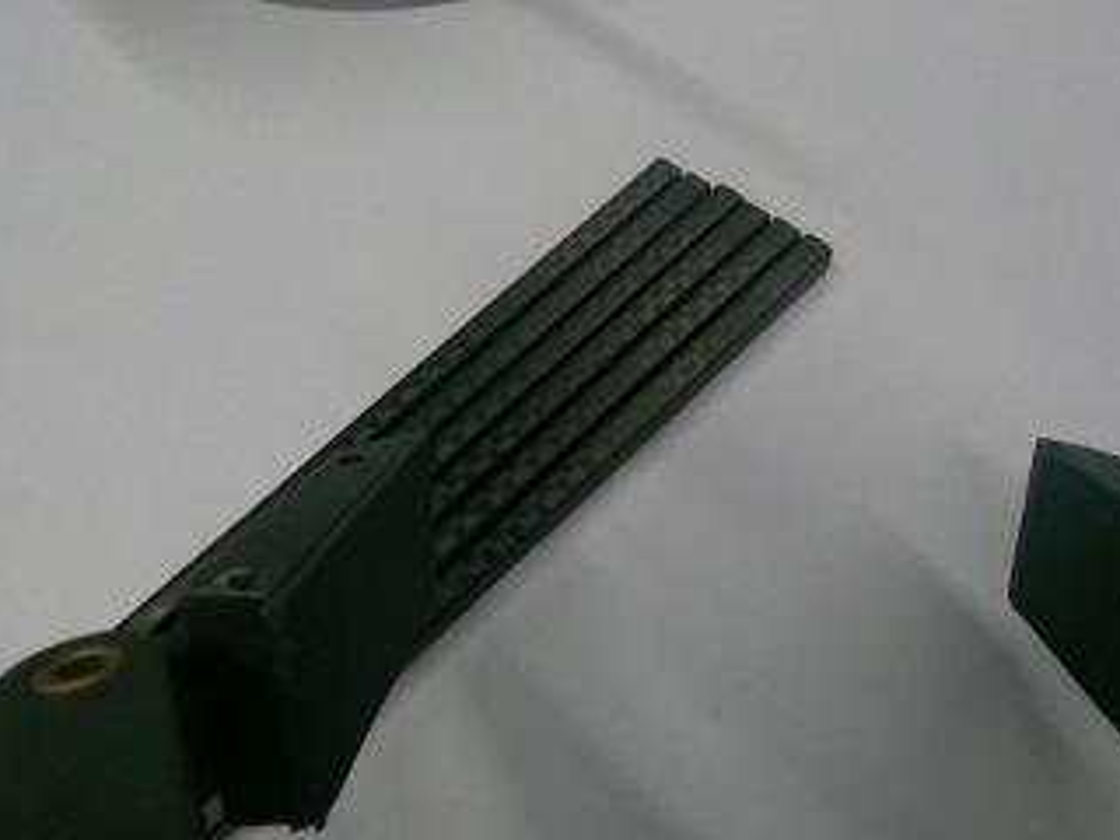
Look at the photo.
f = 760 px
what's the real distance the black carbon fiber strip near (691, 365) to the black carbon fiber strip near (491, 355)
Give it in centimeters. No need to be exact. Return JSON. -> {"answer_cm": 3}
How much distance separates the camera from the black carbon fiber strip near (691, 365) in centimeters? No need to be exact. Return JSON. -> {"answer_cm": 13}
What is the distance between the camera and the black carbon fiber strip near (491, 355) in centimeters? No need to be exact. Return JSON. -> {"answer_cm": 13}
